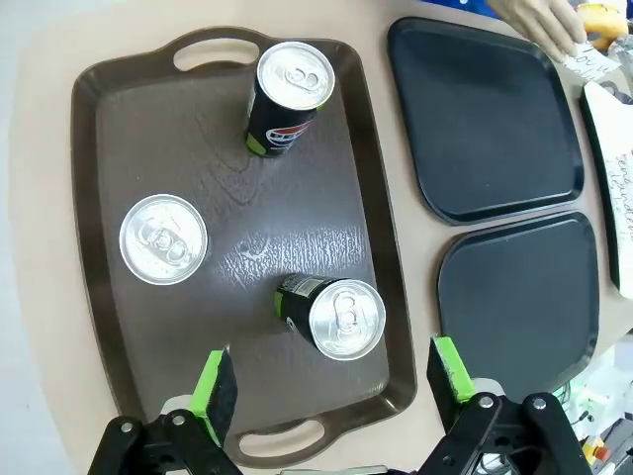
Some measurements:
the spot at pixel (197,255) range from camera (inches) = 7.8
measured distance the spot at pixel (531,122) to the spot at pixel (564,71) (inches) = 7.5
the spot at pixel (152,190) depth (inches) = 11.8
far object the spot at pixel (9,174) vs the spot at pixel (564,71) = spot at pixel (564,71)
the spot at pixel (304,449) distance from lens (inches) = 12.0
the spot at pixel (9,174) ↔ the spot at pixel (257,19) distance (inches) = 12.2
